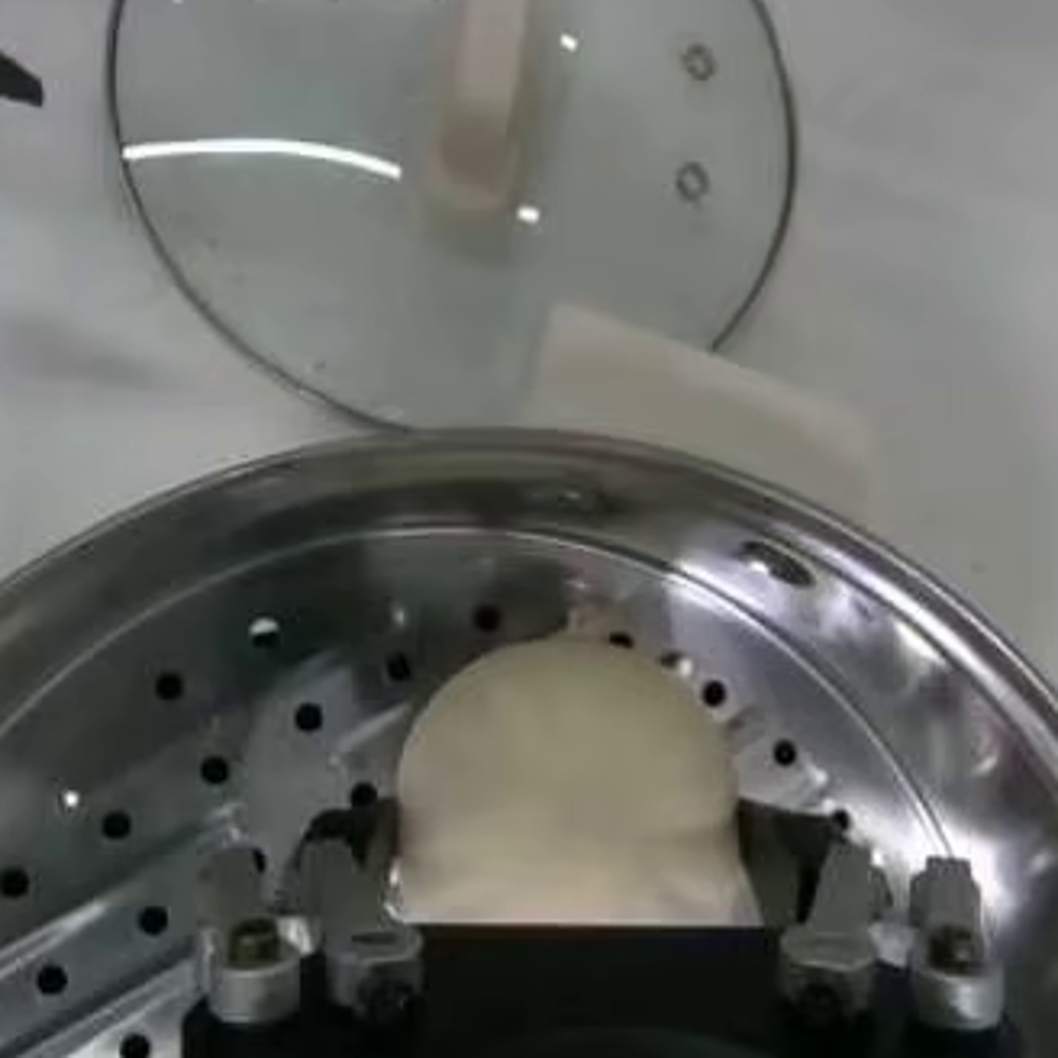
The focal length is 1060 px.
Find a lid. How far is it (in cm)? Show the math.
Position in the image: (446, 156)
Edges: (140, 201), (788, 201)
Apparent size = 788 - 140 = 648 px
Actual size ≈ 26.5 cm
Depth = focal length * actual size / apparent size = 1060 * 26.5 / 648 = 43.3 cm
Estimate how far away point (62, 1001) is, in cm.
23.1
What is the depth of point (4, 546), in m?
0.382
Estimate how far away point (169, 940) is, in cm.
24.5
